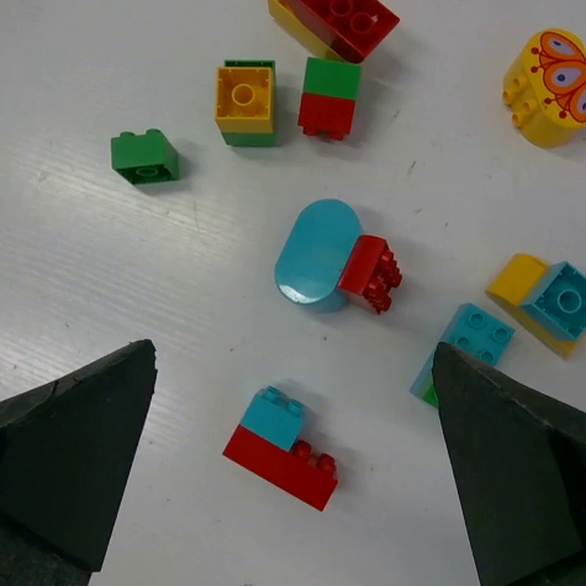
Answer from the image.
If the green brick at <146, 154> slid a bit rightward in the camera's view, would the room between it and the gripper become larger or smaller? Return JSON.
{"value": "smaller"}
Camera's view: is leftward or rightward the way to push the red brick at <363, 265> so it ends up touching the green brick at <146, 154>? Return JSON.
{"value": "leftward"}
